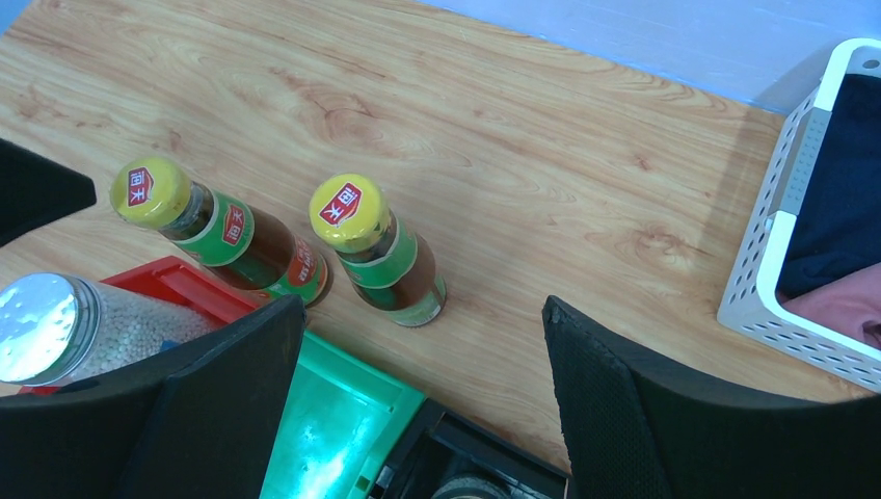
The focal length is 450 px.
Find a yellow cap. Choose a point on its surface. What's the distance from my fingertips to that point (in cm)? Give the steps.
Where the fingertips would meet: pixel (418, 305), depth ≈ 14.9 cm
Yellow cap: pixel (151, 184), depth ≈ 20.0 cm
Ahead = object depth - fingertip depth = 20.0 - 14.9 = 5.1 cm
Right of the fingertips ≈ -12.3 cm
Down from the fingertips ≈ -4.8 cm
Straight-line distance = sqrt(ahead^2 + right^2 + down^2) = sqrt(5.1^2 + (-12.3)^2 + (-4.8)^2) = 14.2 cm
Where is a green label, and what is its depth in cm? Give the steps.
Pixel: (221, 241)
Edges: (199, 261), (242, 203)
Span in the image = sqrt((242 - 199)^2 + (261 - 203)^2) = 72 px
Physical span ≈ 3.9 cm
Distance = focal length * physical span / span in the image = 450 * 3.9 / 72 = 24.4 cm
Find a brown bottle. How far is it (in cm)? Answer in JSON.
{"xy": [386, 257], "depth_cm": 21.4}
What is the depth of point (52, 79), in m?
0.484
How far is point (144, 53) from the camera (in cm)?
48.0
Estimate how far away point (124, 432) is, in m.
0.068
